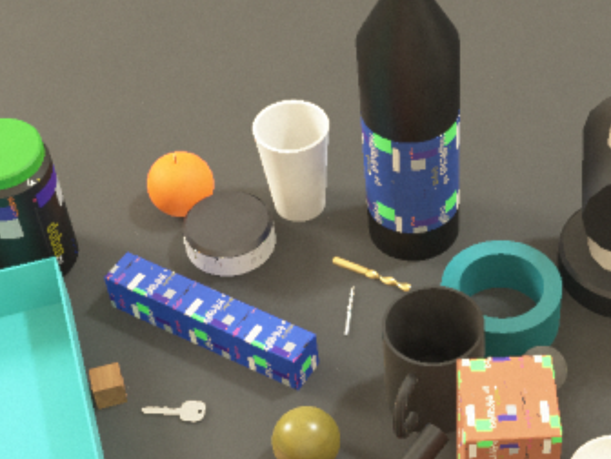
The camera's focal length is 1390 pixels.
Q1. What is the depth value of the ball at (306, 439)?
A1. Depth: 1.13 m.

Q2. What depth does the camera see point (599, 290) at?
A2. 1.23 m or so.

Q3. Give me the depth of point (577, 428).
A3. Approximately 1.18 m.

Q4. Measure the straight-line distance from the cup at (295, 168) to the ball at (306, 439).
A4. roughly 0.28 m

Q5. From the camera, how far is the cup at (295, 168)?
A5. 1.30 m, roughly.

Q6. depth of point (271, 124)
A6. Looks like 1.34 m.

Q7. What's the distance between point (599, 290) and point (246, 325)?
A7. Straight line: 0.32 m.

Q8. From the camera's point of view, is point (355, 357) more than 2 m away? True or false?
A8. False.

